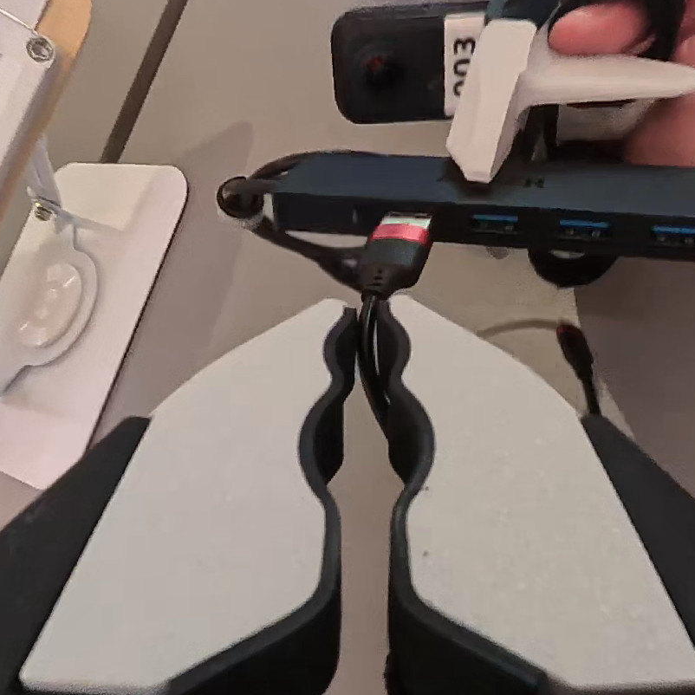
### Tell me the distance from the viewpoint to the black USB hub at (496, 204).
about 16.0cm

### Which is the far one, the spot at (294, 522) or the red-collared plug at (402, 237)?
the red-collared plug at (402, 237)

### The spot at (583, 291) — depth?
about 30.1cm

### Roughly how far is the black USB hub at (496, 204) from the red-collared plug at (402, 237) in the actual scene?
about 2.3cm

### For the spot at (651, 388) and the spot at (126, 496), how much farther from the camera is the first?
about 19.0cm

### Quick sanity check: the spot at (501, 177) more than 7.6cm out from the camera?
yes

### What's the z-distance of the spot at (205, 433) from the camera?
about 9.3cm

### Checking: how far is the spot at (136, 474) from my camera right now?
about 8.6cm

